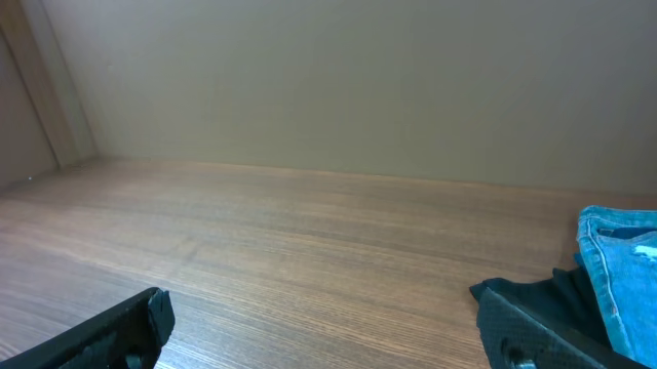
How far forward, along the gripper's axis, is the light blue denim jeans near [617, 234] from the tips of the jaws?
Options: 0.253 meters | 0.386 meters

0.253 meters

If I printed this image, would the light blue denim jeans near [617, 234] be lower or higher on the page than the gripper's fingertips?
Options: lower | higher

higher

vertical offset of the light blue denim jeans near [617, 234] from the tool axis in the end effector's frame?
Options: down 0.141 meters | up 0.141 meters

down 0.141 meters

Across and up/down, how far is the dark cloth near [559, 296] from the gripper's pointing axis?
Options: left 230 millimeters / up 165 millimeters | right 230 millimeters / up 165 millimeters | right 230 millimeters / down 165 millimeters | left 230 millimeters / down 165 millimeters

right 230 millimeters / down 165 millimeters

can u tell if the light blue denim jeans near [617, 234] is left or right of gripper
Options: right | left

right

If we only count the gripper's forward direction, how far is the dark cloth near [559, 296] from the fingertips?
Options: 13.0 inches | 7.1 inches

7.1 inches

